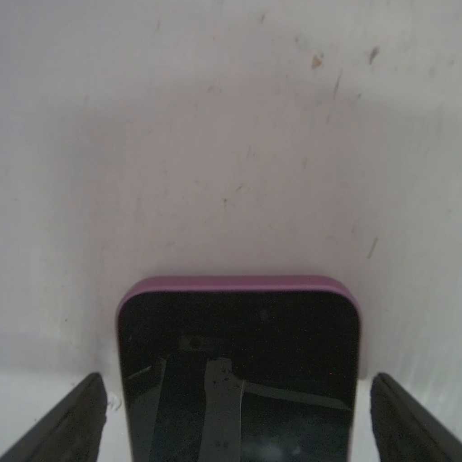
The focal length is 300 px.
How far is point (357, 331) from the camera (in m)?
0.091
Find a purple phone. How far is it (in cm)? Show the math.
Pixel: (239, 351)
Edge pixels: (121, 368), (357, 368)
Span in pixels = 357 - 121 = 236 px
True span ~ 7.4 cm
Distance = focal length * true span / span in pixels = 300 * 7.4 / 236 = 9.4 cm
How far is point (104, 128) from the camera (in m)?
0.087
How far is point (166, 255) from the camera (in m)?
0.096
